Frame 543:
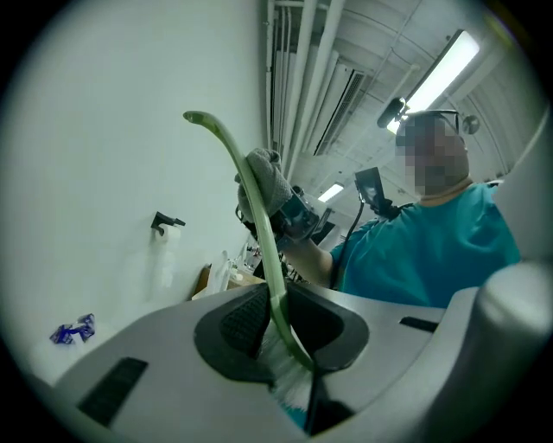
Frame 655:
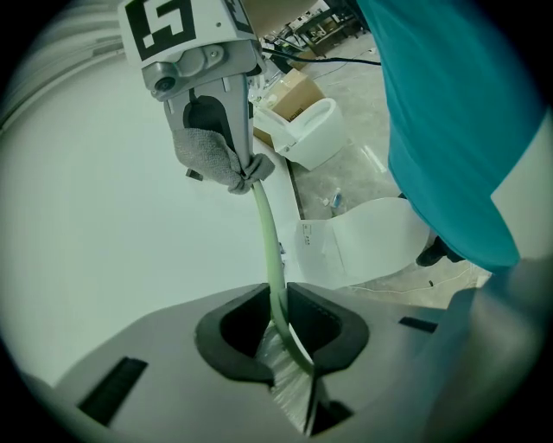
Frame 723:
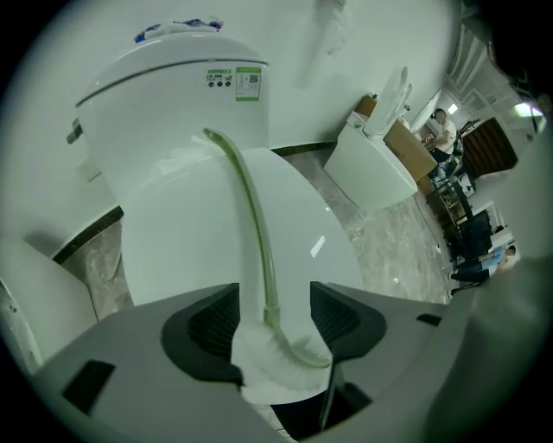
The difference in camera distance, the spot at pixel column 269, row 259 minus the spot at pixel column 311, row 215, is -0.05 m.
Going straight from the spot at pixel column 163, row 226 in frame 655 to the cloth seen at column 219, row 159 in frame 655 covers 0.55 m.
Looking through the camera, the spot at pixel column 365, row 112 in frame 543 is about 1.07 m away.
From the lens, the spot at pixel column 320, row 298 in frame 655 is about 0.08 m away.
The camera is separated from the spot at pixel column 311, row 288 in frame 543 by 0.09 m.
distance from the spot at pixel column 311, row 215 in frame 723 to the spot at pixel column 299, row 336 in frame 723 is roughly 0.20 m
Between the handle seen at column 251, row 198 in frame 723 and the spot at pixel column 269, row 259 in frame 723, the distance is 0.10 m.
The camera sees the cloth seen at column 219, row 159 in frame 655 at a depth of 0.12 m.
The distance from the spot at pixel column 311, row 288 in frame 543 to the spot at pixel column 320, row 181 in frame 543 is 2.99 m.
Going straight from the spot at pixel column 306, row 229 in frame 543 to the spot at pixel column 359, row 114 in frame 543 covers 1.82 m.
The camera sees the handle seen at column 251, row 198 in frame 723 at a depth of 0.21 m.
